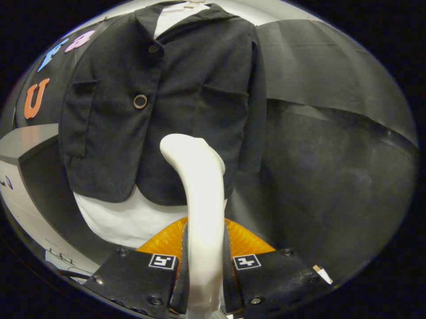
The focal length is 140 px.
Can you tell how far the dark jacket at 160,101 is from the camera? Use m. 0.194 meters.
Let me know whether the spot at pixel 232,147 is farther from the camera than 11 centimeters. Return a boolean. True
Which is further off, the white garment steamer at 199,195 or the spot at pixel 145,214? The spot at pixel 145,214.
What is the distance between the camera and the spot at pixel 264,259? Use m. 0.058 meters.
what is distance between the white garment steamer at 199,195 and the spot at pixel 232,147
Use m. 0.171 meters.
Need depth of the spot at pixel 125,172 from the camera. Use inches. 7.9 inches.
